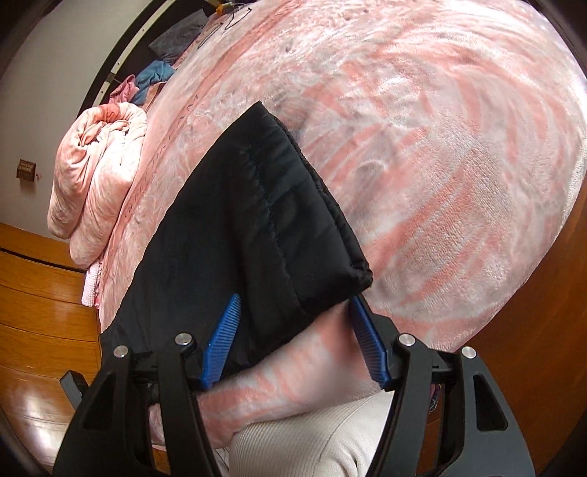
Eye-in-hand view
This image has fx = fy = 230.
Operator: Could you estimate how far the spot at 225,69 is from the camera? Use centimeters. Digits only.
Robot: 32.2
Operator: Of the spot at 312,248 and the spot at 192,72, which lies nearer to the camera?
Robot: spot at 312,248
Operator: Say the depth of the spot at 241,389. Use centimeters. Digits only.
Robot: 12.6
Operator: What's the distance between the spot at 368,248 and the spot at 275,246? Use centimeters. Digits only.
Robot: 5.3
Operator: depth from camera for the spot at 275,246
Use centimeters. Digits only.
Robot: 13.1
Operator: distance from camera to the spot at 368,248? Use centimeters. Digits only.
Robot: 11.3
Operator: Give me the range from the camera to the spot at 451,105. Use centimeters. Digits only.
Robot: 9.8
